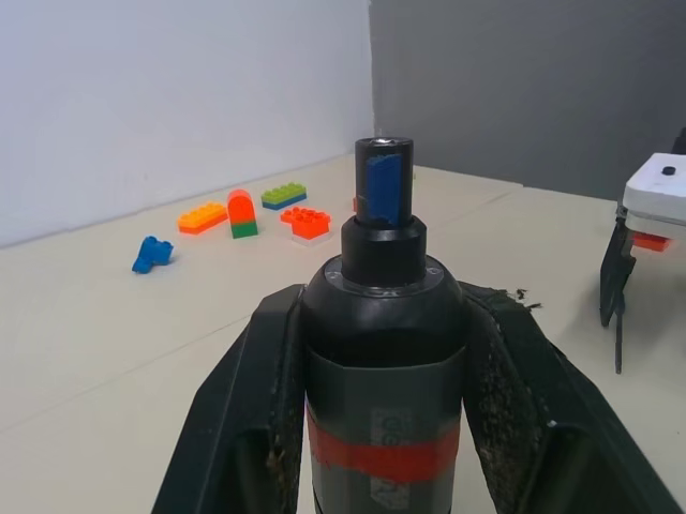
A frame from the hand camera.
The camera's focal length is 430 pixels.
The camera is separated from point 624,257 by 27 cm.
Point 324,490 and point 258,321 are 4 cm apart.
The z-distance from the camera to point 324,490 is 9 cm.
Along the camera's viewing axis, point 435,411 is 8 cm out.
